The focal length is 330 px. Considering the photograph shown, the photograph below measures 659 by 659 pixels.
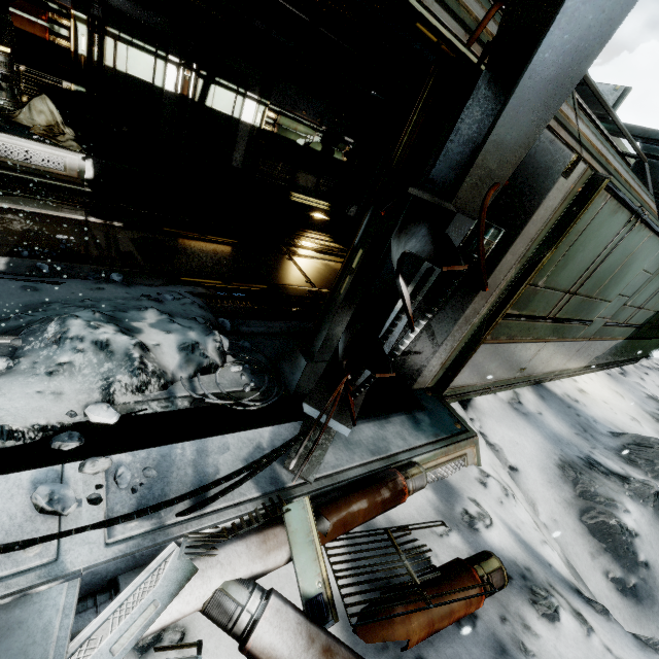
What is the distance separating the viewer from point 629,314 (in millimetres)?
6148

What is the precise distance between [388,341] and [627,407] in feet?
26.8

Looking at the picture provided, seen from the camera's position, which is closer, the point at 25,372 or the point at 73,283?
the point at 25,372

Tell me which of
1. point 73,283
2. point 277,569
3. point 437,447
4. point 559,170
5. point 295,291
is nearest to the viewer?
point 277,569

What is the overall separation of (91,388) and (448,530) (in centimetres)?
300

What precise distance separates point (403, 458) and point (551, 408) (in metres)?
4.05

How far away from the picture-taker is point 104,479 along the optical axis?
1936 mm

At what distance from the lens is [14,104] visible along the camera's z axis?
556 cm

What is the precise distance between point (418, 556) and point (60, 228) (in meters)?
5.93

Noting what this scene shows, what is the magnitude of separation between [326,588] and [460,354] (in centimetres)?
279

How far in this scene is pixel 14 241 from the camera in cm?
407

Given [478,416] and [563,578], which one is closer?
[563,578]

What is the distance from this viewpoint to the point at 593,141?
130 inches

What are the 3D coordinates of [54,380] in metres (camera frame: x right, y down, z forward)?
(-1.84, 0.34, 2.21)

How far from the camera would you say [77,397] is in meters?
2.23

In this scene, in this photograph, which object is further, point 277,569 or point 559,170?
point 559,170

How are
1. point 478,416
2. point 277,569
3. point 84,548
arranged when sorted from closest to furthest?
point 84,548 < point 277,569 < point 478,416

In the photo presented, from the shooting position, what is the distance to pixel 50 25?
6.31 meters

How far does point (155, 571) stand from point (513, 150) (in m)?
2.39

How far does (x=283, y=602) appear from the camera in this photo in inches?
71.4

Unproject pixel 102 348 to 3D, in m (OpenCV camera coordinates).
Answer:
(-1.66, 0.14, 2.41)

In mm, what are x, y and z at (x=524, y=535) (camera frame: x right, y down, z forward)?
(1821, 1926, 3074)

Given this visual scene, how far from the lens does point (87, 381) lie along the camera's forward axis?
7.55 feet
